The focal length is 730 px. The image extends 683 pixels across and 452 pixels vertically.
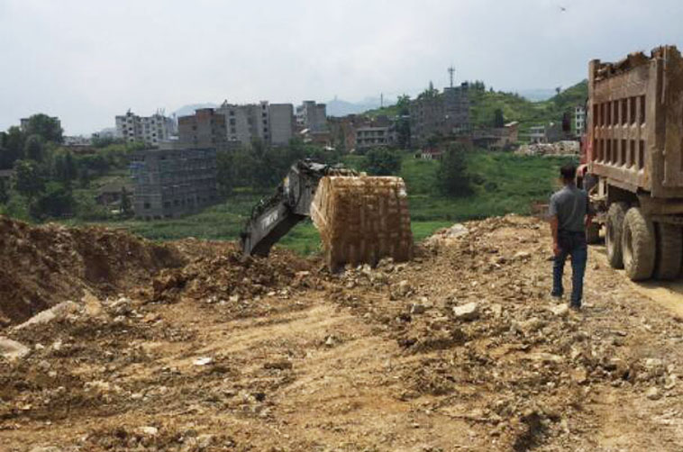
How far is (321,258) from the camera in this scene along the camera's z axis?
1301 cm

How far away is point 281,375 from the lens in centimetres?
571

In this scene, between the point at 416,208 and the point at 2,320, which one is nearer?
the point at 2,320

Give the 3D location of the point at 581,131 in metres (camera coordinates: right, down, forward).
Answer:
(4.01, -1.57, 12.12)

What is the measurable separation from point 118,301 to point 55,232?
7502 mm

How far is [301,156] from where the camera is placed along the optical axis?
220ft

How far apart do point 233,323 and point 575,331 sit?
3413 mm

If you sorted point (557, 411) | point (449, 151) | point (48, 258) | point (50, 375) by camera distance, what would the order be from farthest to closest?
1. point (449, 151)
2. point (48, 258)
3. point (50, 375)
4. point (557, 411)

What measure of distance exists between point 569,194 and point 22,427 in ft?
17.1

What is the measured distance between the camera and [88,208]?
190 ft

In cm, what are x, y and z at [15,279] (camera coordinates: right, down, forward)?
(-561, 92, 1249)

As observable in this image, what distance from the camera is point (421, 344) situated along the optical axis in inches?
241

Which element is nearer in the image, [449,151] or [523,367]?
[523,367]

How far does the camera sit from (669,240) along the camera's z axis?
26.1ft

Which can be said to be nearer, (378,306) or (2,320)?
(378,306)

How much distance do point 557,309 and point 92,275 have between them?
11.0m

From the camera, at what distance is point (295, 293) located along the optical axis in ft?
29.0

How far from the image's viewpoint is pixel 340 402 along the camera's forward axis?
509 cm

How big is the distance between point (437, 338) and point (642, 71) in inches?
157

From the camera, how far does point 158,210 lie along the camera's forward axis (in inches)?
2391

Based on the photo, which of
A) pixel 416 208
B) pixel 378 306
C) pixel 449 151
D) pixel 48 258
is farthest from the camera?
pixel 449 151

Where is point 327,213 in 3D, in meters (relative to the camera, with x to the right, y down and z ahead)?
(-0.20, -0.17, 10.25)

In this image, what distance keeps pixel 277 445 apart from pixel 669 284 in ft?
18.3
